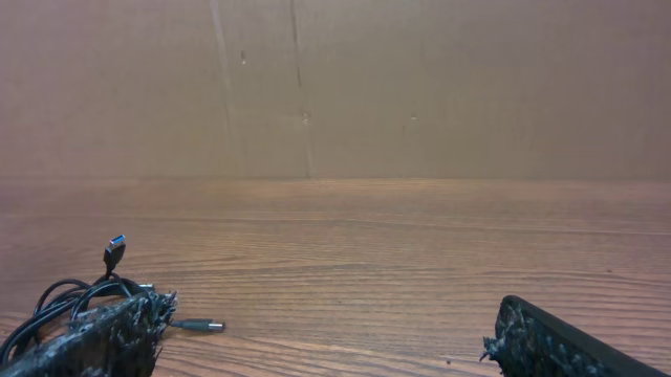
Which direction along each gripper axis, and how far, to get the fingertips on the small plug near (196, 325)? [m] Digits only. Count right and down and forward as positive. (-0.134, 0.190, 0.172)
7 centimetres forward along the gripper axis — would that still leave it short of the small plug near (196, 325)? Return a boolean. true
